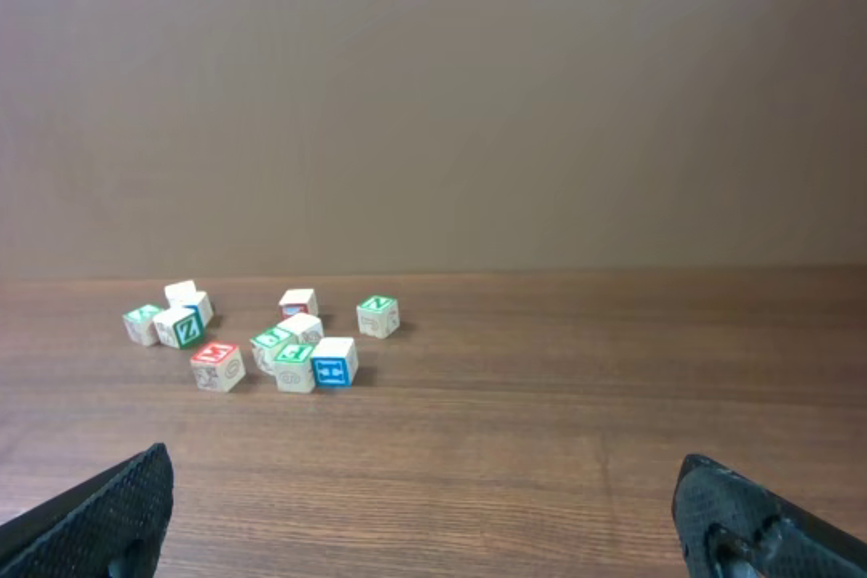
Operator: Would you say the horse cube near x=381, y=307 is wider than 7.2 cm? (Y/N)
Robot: N
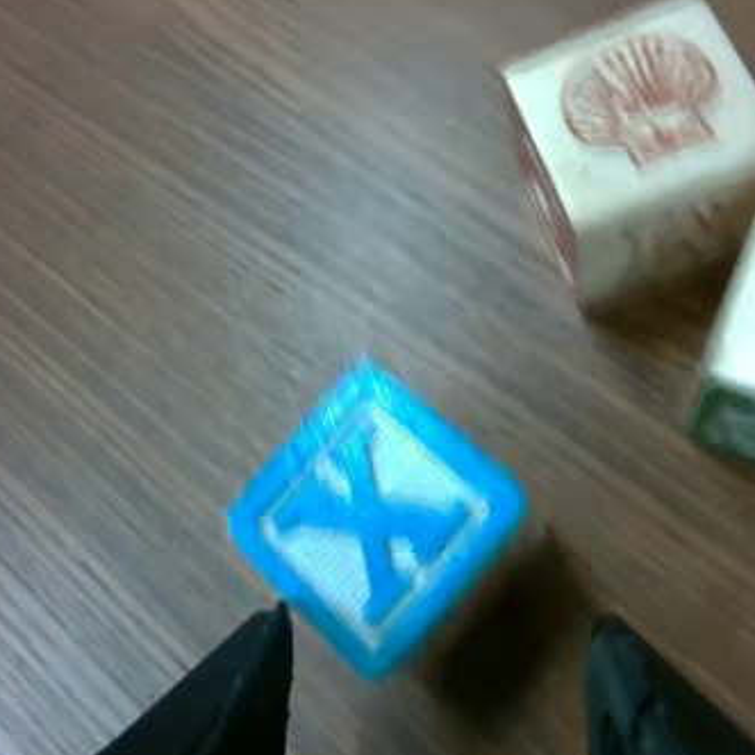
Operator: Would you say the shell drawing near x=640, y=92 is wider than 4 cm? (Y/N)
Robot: N
